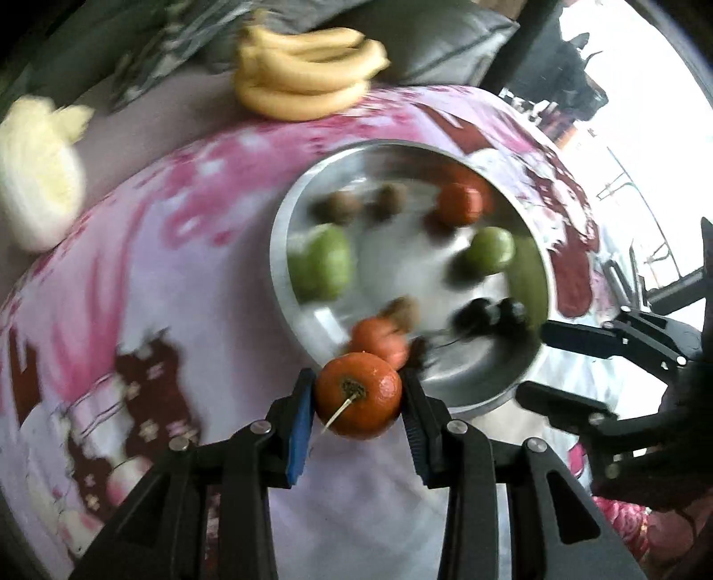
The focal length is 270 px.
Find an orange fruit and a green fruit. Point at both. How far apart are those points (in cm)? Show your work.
Orange fruit: pixel (365, 377), depth ≈ 9.6 cm
Green fruit: pixel (491, 252), depth ≈ 19.1 cm
Offset across the image ≈ 12.2 cm
Depth offset = 19.1 − 9.6 = 9.5 cm
Straight-line distance = √(offset across the image² + depth offset²) = √(12.2² + 9.5²) = 15.5 cm
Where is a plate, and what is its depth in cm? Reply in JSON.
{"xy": [402, 254], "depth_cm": 20.8}
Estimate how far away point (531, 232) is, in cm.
20.9
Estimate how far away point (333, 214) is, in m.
0.191
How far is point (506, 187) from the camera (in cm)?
26.1
